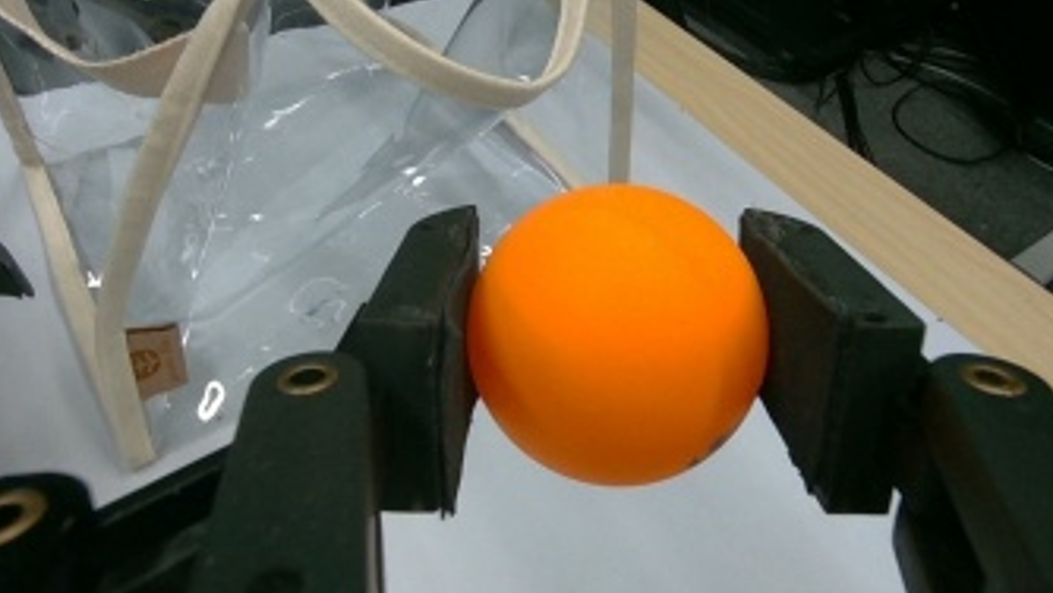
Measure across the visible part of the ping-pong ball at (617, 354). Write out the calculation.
Actual span ≈ 4.0 cm
Opposite edges: (617, 184), (617, 484)
Apparent span = 484 - 184 = 300 px
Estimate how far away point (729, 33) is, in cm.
170.0
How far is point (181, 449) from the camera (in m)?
0.272
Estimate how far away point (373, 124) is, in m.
0.422
